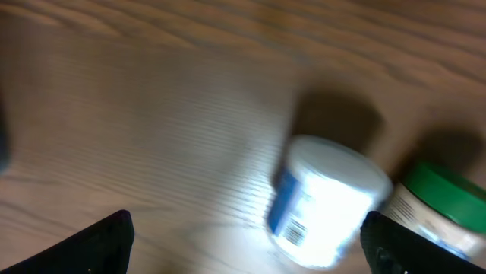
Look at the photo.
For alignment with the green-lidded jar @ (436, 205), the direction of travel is right.
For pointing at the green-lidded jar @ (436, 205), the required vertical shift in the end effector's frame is down.
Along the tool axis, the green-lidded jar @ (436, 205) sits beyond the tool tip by 2.8 in.
